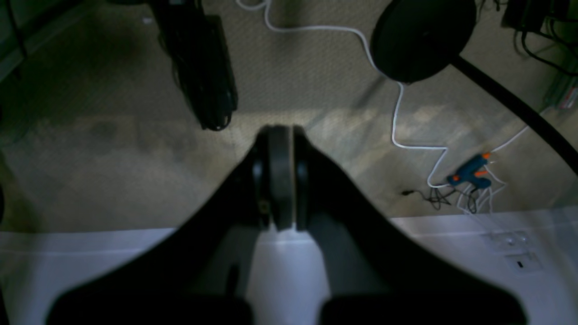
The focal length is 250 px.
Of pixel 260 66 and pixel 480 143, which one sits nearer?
pixel 260 66

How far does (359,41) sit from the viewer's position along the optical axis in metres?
0.34

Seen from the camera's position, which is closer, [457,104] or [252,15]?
[252,15]

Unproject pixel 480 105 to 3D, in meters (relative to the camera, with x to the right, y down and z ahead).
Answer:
(0.320, -0.096, 0.413)

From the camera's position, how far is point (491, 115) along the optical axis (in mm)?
427

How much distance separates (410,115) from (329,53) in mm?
183

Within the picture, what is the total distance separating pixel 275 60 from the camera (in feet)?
1.12

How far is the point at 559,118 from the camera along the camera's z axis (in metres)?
0.44

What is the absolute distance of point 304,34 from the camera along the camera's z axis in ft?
1.06

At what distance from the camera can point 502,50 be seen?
357 mm

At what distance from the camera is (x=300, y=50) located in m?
0.34

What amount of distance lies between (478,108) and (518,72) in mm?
70

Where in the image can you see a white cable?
[395,118]

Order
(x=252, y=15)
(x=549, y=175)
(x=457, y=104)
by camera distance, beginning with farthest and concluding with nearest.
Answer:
(x=549, y=175), (x=457, y=104), (x=252, y=15)

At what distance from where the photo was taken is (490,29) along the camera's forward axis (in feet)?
1.10

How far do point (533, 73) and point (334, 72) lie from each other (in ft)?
1.06

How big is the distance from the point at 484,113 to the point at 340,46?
289 mm

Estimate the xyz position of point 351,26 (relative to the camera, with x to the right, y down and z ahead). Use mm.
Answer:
(80, -178, 322)
